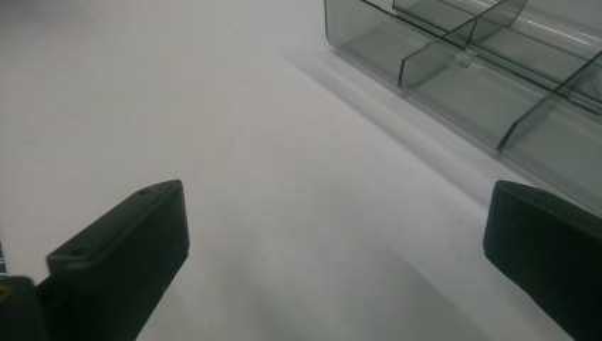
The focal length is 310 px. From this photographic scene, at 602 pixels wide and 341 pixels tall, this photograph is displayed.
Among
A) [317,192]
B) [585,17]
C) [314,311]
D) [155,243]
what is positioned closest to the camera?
[155,243]

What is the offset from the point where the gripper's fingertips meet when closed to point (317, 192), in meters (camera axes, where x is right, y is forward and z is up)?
(-0.001, 0.029, -0.004)

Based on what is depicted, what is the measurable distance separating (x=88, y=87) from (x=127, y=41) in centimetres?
5.3

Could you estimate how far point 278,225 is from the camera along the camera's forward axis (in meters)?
0.133

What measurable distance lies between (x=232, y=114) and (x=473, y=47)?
0.495 feet

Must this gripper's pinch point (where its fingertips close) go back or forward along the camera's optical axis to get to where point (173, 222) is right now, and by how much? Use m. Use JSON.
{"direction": "back", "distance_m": 0.036}

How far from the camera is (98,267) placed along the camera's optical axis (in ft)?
0.170

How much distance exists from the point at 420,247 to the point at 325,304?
4.4cm

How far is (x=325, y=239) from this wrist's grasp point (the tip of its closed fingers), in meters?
0.027

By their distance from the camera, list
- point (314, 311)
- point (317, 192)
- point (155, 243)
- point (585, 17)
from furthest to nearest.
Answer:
point (585, 17)
point (317, 192)
point (314, 311)
point (155, 243)

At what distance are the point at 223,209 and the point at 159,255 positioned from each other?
2.70 inches

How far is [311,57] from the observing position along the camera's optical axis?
20.3 centimetres

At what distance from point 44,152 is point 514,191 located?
0.214m

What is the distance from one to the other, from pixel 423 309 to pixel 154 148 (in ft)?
0.483

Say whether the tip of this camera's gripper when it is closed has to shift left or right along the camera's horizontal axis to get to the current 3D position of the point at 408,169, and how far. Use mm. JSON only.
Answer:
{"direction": "right", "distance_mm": 42}

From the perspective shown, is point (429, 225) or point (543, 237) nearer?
point (543, 237)

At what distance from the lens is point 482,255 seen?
0.392 ft

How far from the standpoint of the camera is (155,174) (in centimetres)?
15.4

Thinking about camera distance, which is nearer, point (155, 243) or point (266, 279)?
point (155, 243)

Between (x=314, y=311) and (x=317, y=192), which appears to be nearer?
(x=314, y=311)

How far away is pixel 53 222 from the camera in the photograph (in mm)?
140

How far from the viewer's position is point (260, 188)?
145 mm

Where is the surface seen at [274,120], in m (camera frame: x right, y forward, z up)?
(-0.014, 0.171, 0.028)

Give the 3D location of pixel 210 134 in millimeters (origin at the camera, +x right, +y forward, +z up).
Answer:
(-49, 168, 20)

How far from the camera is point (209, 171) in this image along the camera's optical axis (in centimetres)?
15.3

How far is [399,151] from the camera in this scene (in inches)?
6.01

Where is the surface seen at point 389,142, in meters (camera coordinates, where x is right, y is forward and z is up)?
(0.045, 0.156, 0.014)
